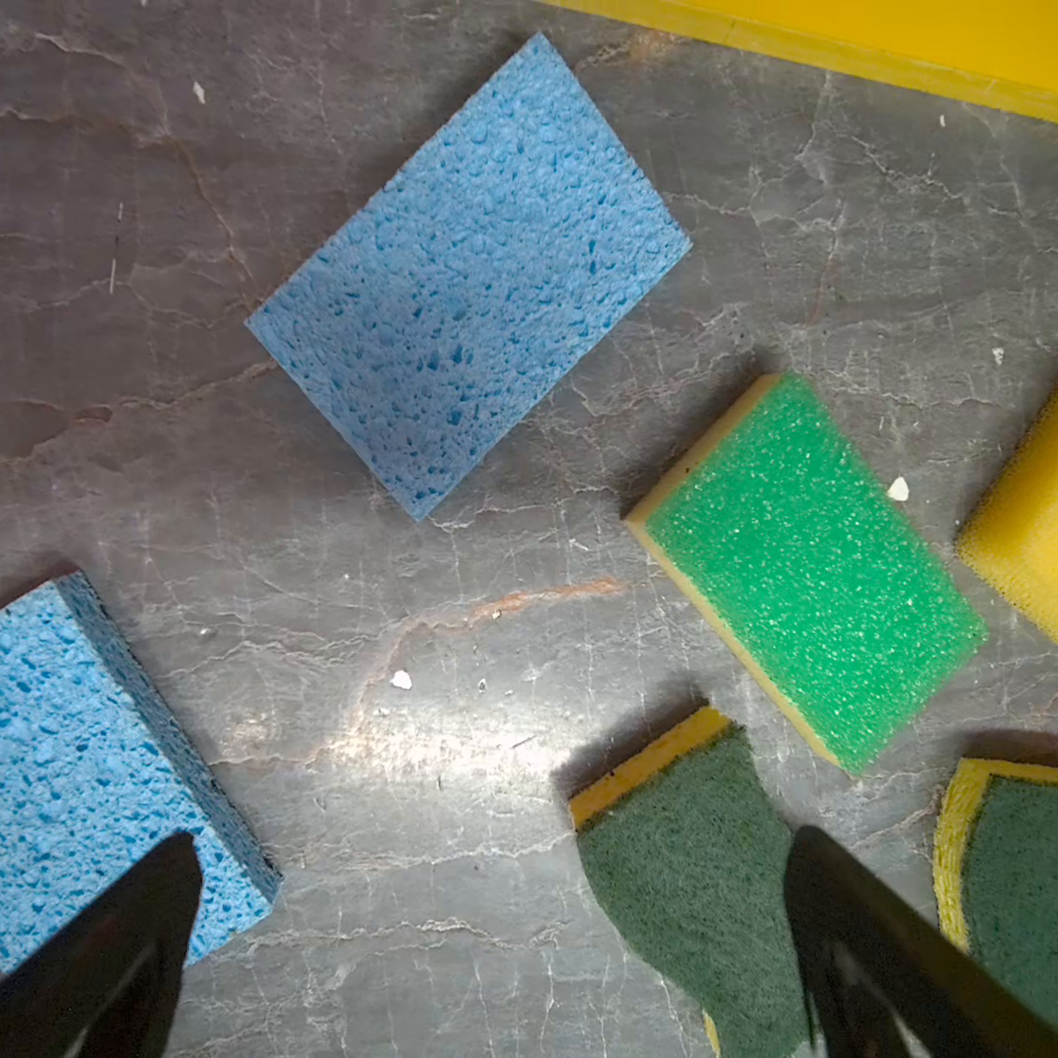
The bright green sponge at <771, 523> — how wide is it in reality? 2.7in
Do you know how wide the blue sponge at <518, 236> is? 2.9in
please estimate depth for the dark green sponge at <1054, 843> 8.4in
Tell me how far into the scene the bright green sponge at <771, 523> sits, measured from the camera. 7.6in
What would a ruler say the blue sponge at <518, 236> is, lengthwise? 4.7in
What length does the bright green sponge at <771, 523> have? 4.6in
